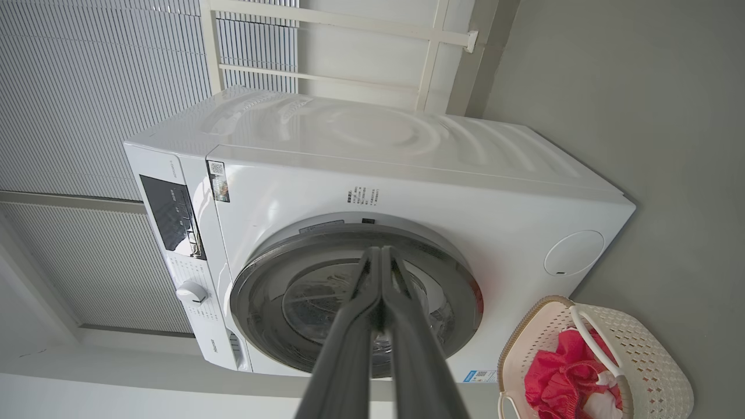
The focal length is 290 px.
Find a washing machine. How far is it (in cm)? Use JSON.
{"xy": [291, 179], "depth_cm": 40.5}
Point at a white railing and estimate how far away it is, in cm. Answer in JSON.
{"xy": [433, 34], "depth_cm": 100.7}
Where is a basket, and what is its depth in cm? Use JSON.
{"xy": [653, 382], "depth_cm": 33.2}
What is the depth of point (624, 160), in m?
0.474
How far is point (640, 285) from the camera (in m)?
0.429
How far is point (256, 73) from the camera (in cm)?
113.0
